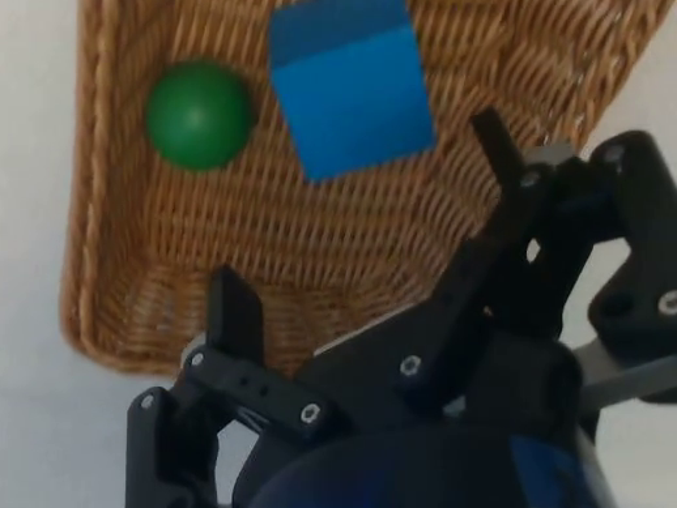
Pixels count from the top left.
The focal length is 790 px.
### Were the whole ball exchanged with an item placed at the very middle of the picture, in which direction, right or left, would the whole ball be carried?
right

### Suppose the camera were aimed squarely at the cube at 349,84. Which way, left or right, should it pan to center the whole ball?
left

